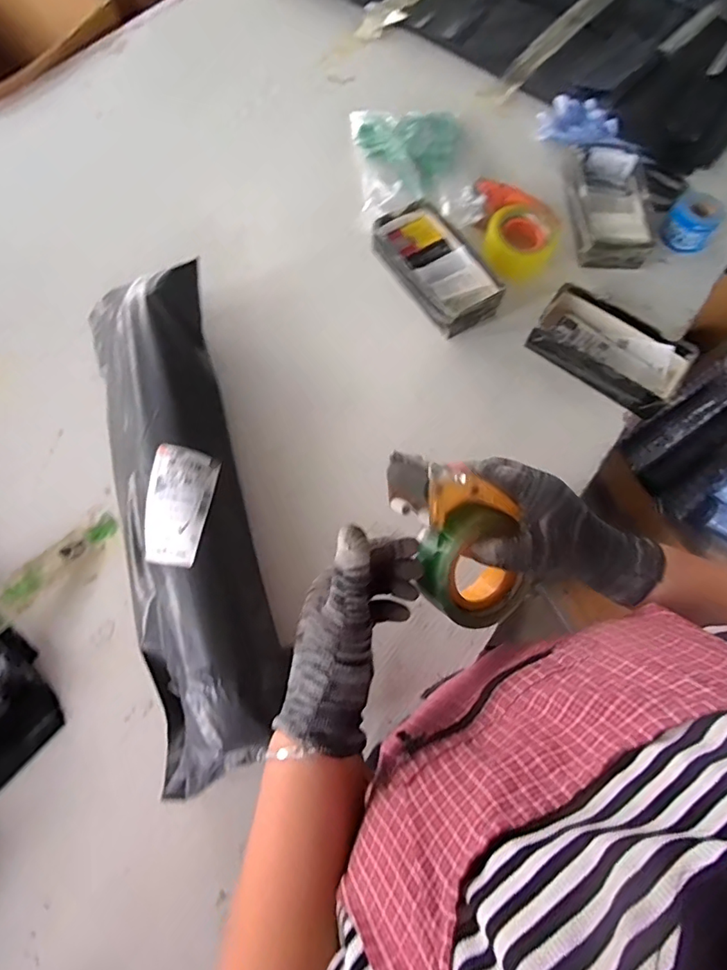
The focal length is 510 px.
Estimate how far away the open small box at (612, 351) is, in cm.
76.0
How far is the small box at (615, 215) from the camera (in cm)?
86.8
